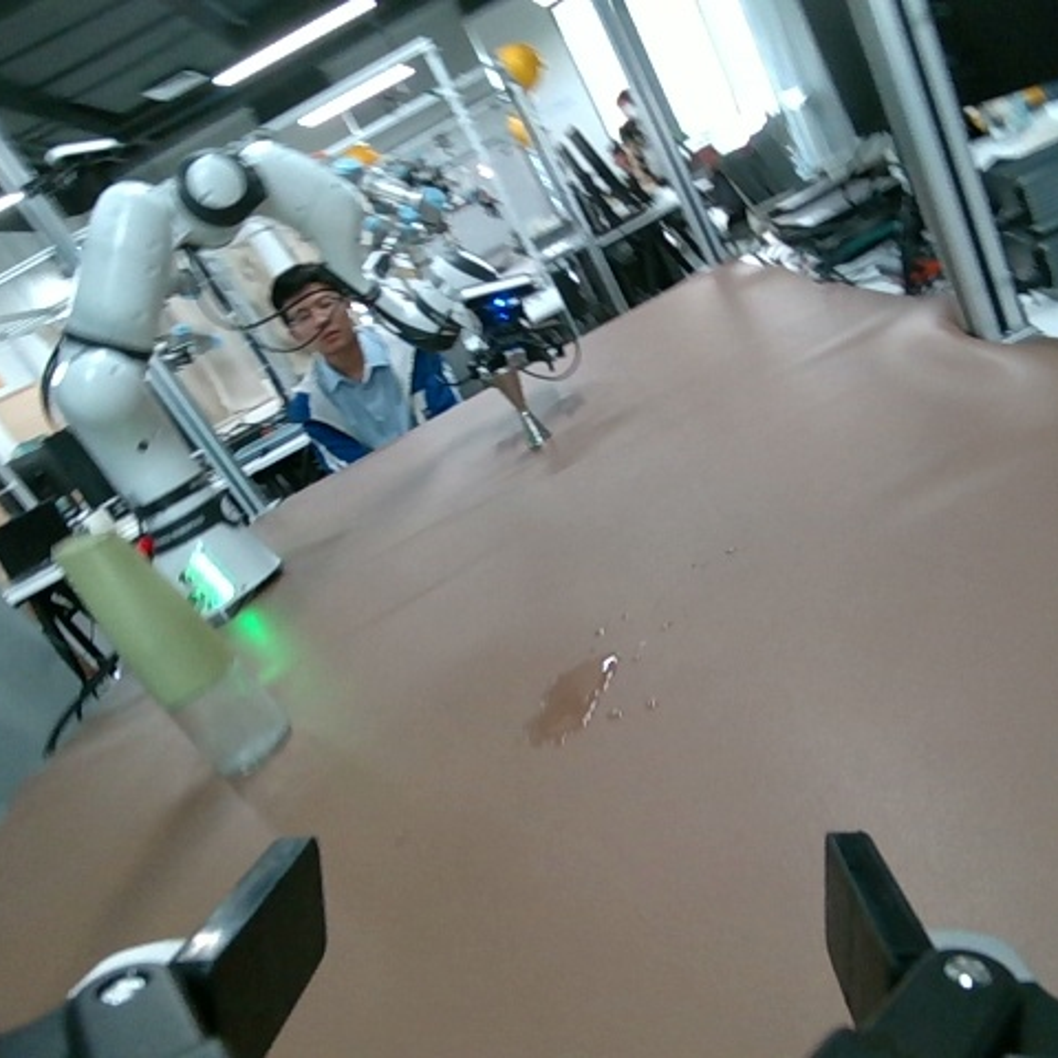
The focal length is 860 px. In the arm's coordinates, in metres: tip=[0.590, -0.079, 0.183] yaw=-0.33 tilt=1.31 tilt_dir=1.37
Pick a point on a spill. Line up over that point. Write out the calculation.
Spill: pixel (571, 699)
Spot straight below the gripper: below the image
Gap right in the image ≈ -0.122 m
Gap up in the image ≈ 0.368 m
Image right, in the arm's axes = (cos(yaw), sin(yaw)) = (cos(-0.33), sin(-0.33)) = (0.946, -0.324)
Image up, in the arm's axes = (-sin(yaw), cos(yaw)) = (0.324, 0.946)
Move = gap right × image right + gap up × image up = -0.122 × (0.946, -0.324) + 0.368 × (0.324, 0.946) = (0.004, 0.388) m
Goal = tip + move = (0.590, -0.079) + (0.004, 0.388) = (0.594, 0.309) m
Length of the move = √(0.004² + 0.388²) = 0.388 m
Already lined up (within 0.02 m)? 0.388 ≥ 0.02, so no
